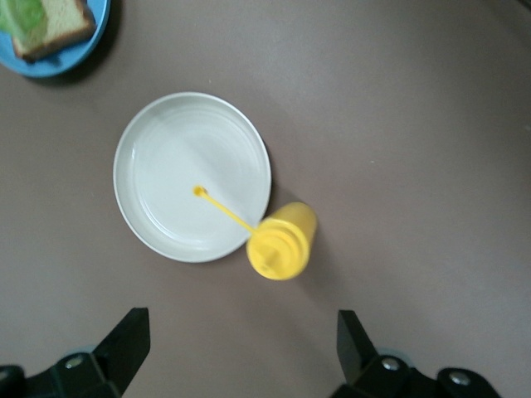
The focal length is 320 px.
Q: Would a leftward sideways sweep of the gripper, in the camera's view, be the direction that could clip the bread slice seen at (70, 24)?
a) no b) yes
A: b
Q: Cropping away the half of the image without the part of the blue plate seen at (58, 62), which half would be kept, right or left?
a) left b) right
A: a
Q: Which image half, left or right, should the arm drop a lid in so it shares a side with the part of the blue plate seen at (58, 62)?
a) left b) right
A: a
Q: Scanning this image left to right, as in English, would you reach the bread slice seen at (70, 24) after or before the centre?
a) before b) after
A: a
